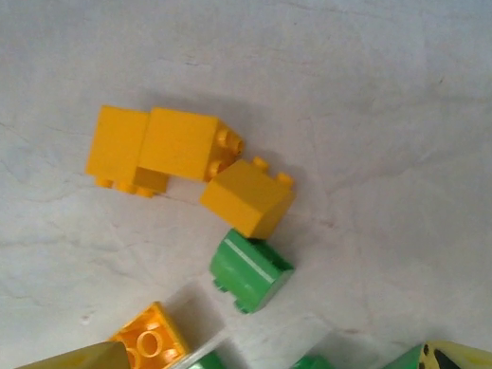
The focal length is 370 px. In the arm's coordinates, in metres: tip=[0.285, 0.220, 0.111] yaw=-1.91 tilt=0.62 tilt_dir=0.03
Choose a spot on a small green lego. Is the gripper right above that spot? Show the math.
Small green lego: pixel (250, 269)
Spot straight below the gripper: (321, 311)
Offset right in the picture ≈ -0.029 m
Offset up in the picture ≈ 0.022 m
Picture right, in the arm's axes = (cos(yaw), sin(yaw)) = (cos(-1.91), sin(-1.91)) = (-0.333, -0.943)
Picture up, in the arm's axes = (-sin(yaw), cos(yaw)) = (0.943, -0.333)
Move = offset right × picture right + offset up × picture up = -0.029 × (-0.333, -0.943) + 0.022 × (0.943, -0.333) = (0.030, 0.020) m
Goal = tip + move = (0.285, 0.220) + (0.030, 0.020) = (0.315, 0.240) m
Distance to move = √(0.030² + 0.020²) = 0.036 m
Lined up (within 0.02 m)? 0.036 ≥ 0.02, so no
